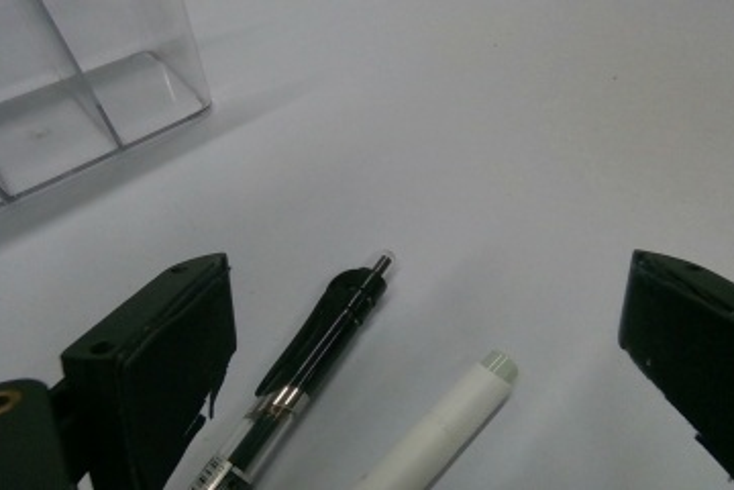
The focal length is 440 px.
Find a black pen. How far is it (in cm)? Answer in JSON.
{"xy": [290, 384], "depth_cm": 12.3}
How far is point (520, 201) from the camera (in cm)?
17.8
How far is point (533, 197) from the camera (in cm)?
18.0
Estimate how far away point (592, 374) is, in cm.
13.9
